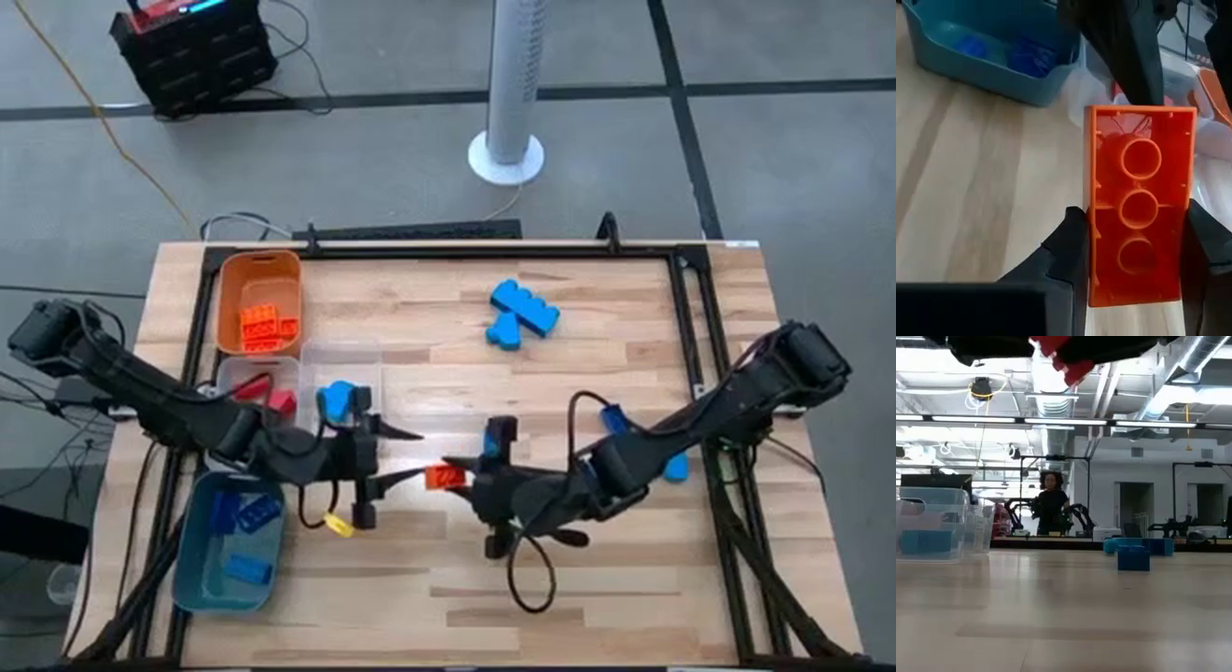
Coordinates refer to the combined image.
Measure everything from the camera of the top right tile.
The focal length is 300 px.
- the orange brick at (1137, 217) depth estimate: 3.5 in
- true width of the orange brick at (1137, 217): 1.2 in
